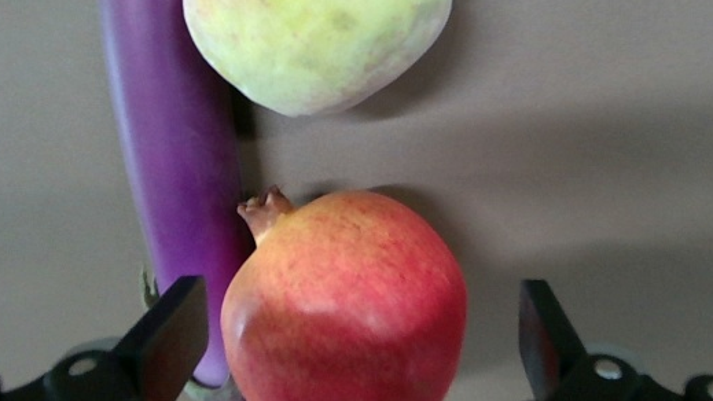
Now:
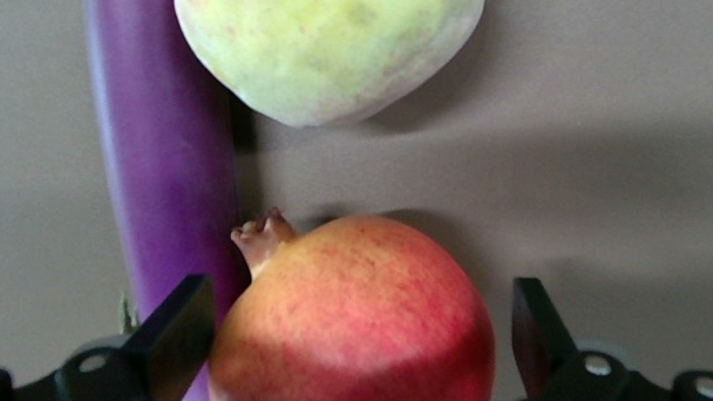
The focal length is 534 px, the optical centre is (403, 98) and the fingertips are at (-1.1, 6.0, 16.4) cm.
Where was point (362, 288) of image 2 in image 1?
[349, 247]
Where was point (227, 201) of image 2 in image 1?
[232, 181]
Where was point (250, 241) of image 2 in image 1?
[254, 213]
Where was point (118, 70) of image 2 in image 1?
[133, 71]
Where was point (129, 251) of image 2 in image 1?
[147, 229]
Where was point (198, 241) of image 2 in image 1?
[208, 217]
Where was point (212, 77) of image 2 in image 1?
[218, 75]
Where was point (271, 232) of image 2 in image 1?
[272, 205]
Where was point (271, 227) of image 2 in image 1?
[272, 201]
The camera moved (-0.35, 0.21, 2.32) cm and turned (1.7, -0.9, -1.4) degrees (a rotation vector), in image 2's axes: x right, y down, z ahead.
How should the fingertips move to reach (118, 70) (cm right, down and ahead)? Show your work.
In image 1: (133, 71)
Lens distortion: small
With the camera's turn undone = (133, 71) rotated by (-1.7, 0.9, 1.4) degrees = (144, 81)
Disparity in x = 144 - 118 = 26 px
Pixels from centre = 144 - 403 = -259 px
Depth = (focal length * move right - pixels from centre * move ahead) / disparity = (534 * (-0.35) - (-259) * 2.32) / 26 = (-186.9 - (-600.88)) / 26 = 413.98 / 26 = 15.9 cm
Right of the camera = (x - centre x) * depth / focal length = (118 - 403) * 15.9 / 534 = -8.5 cm
Down from the camera = (y - centre y) * depth / focal length = (70 - 98) * 15.9 / 534 = -0.8 cm
Offset = (right, down, depth) - fingertips = (-8.5, -0.8, 15.9) - (-1.1, 6.0, 16.4) = (-7.4, -6.8, -0.5) cm
Between the fingers? no
